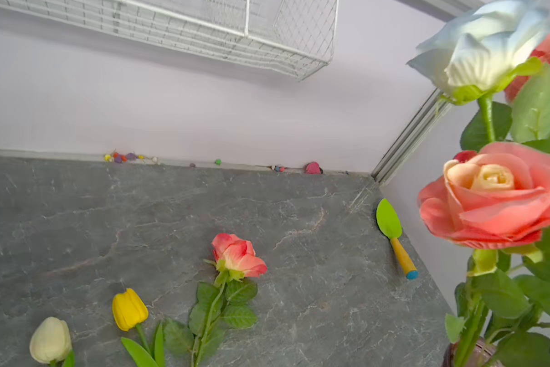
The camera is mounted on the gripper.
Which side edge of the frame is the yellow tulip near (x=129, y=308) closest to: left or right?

left

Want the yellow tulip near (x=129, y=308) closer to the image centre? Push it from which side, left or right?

left

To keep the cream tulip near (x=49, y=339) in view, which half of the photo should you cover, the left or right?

right

